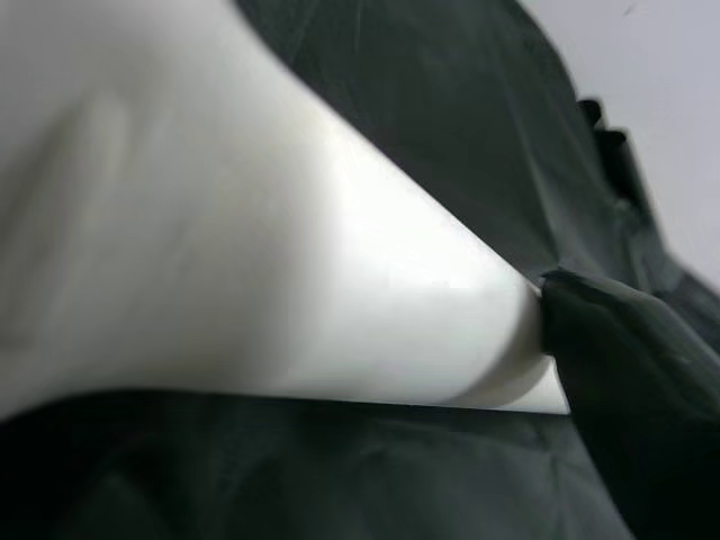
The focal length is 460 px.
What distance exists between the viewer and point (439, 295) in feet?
0.239

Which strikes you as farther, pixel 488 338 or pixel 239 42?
pixel 488 338

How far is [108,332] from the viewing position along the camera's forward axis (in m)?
0.063

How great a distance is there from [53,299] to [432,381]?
60mm

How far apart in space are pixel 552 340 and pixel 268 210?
5.4 cm

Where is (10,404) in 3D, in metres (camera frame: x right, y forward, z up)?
(-0.047, 0.060, -0.018)

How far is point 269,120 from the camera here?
0.210ft

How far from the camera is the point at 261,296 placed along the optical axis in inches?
2.67

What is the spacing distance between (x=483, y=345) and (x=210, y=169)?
0.055 m

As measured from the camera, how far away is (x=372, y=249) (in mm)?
68

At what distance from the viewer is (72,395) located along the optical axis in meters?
0.068

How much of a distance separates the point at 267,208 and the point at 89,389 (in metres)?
0.038

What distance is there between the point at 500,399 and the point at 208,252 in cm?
6.8

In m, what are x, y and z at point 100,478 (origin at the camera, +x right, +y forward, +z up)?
(-0.051, 0.087, -0.040)

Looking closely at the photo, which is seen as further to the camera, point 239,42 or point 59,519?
point 59,519

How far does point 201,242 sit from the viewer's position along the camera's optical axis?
0.208ft

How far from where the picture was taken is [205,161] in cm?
6.2

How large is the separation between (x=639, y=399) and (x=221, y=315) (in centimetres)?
6.1

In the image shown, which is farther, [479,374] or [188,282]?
[479,374]

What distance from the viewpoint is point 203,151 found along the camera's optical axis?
6.2 centimetres

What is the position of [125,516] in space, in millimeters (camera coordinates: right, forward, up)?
(-46, 87, -48)
